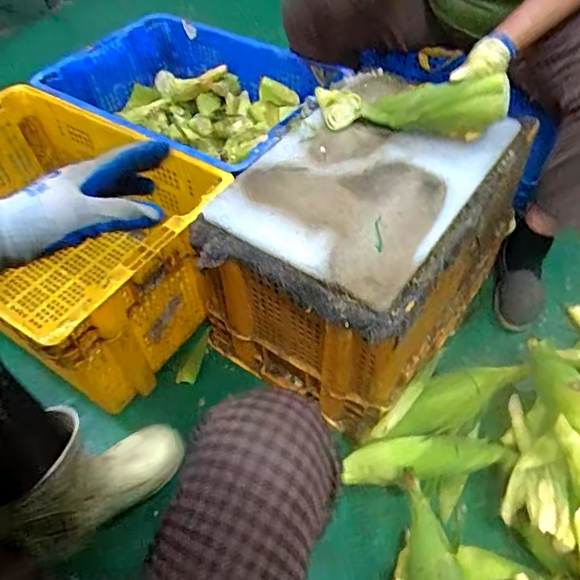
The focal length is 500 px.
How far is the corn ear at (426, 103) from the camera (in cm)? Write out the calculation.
Edges: (362, 116), (507, 95)
Real span: about 23.7 cm
Span in pixels = sqrt((507 - 362)^2 + (116 - 95)^2) = 147 px
Distance = focal length * real span / span in pixels = 500 * 23.7 / 147 = 80.6 cm
